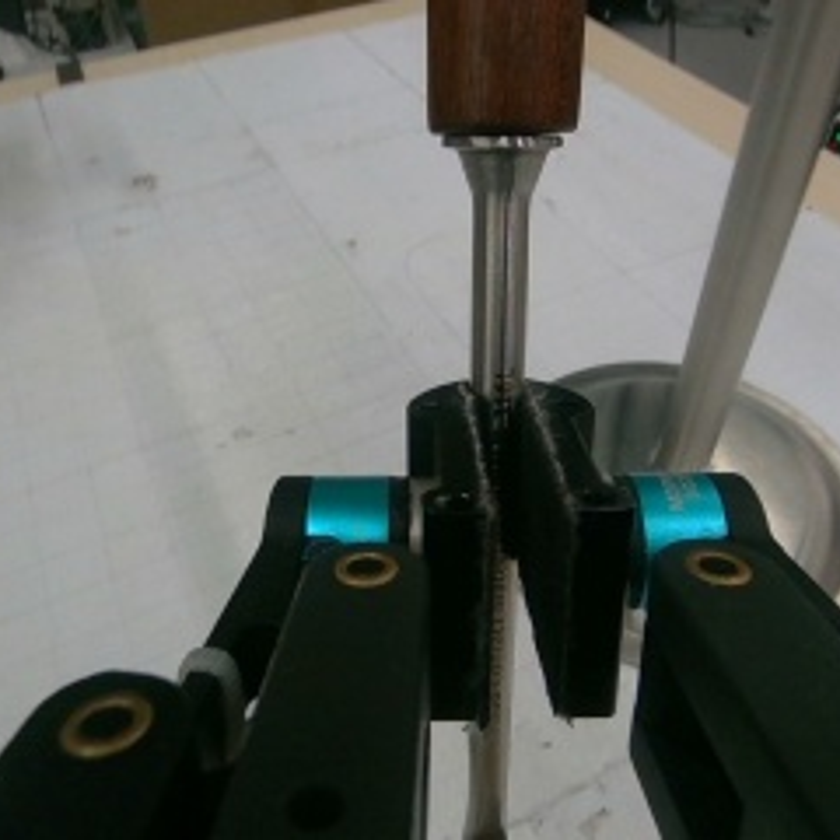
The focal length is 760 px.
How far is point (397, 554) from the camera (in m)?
0.071
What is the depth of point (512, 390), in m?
0.108
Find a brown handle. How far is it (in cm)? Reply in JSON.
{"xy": [502, 43], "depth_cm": 8.8}
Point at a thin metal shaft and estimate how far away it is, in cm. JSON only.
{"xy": [754, 264], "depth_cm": 20.9}
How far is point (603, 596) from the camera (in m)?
0.078
